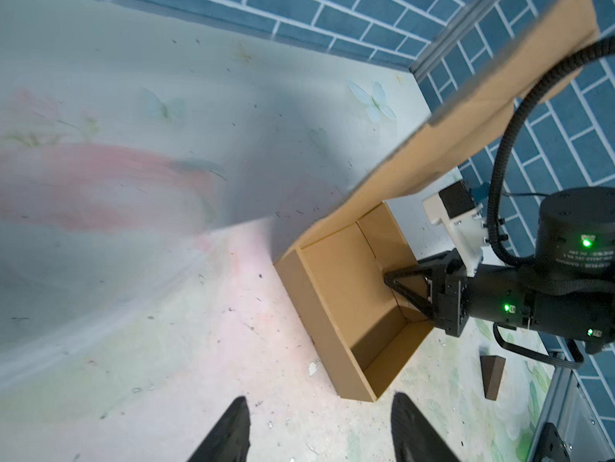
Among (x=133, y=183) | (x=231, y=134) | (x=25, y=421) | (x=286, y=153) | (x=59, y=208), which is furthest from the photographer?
(x=286, y=153)

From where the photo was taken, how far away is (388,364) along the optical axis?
0.270m

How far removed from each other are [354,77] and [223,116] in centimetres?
28.7

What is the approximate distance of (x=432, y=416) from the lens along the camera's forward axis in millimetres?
312

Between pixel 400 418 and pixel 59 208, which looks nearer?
pixel 400 418

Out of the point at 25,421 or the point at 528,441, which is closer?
the point at 25,421

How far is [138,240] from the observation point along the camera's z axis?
0.729 feet

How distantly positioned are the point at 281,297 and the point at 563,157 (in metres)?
0.618

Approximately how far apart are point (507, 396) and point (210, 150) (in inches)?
22.30

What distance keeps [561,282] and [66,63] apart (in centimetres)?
43.5

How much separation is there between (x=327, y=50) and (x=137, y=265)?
17.51 inches

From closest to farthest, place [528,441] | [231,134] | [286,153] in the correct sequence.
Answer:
1. [231,134]
2. [286,153]
3. [528,441]

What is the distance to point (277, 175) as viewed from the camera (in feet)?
1.041

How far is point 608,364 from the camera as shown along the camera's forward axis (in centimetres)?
49.5

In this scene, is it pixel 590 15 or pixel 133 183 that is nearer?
pixel 590 15

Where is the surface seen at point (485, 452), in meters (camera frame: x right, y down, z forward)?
(0.254, 0.293, 0.340)

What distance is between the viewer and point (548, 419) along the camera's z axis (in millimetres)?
443

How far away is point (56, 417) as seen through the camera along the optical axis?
0.164 metres

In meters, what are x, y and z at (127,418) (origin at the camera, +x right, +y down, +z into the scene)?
(-0.123, 0.120, 0.179)

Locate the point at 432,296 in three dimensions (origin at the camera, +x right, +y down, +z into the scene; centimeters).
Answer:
(13.4, 6.6, 26.9)

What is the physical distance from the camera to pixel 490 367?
0.386 m

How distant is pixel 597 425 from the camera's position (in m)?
0.526

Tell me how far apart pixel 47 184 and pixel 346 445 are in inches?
12.92
